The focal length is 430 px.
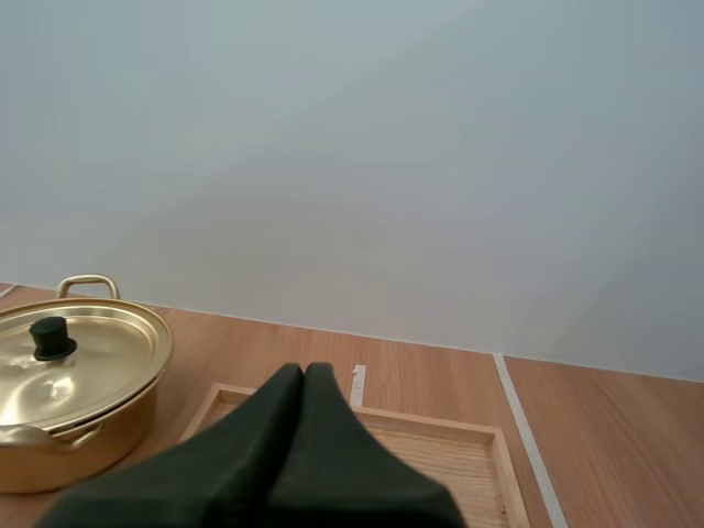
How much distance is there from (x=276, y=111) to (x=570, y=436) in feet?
1.584

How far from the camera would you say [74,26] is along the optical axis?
439 millimetres

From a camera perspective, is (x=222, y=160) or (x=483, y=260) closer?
(x=222, y=160)

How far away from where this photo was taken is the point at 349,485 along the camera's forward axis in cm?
5.7

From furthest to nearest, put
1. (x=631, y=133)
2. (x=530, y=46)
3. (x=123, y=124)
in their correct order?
(x=123, y=124), (x=631, y=133), (x=530, y=46)

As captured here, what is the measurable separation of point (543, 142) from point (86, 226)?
0.547m

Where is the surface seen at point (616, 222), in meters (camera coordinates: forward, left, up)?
(0.475, -0.294, 0.051)

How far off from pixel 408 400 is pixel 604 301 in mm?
272

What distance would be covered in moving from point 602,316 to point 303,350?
1.256 feet

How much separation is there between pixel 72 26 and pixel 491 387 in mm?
625

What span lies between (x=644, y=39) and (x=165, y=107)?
481 millimetres

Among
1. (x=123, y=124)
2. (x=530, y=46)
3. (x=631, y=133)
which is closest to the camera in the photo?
(x=530, y=46)

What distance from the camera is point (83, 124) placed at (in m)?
0.479

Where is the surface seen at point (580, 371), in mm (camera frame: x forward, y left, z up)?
(598, -318, -146)

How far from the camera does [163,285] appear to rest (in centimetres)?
56.3

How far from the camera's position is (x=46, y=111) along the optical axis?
0.479 metres

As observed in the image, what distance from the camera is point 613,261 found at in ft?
1.630

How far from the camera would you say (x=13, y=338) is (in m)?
0.359

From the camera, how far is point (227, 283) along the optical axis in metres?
0.557

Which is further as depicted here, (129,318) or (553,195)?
(553,195)

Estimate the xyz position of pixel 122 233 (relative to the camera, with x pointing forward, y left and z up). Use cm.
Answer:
(52.9, 29.0, 4.3)

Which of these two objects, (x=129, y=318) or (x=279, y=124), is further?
(x=279, y=124)

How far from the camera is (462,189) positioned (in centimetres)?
46.9
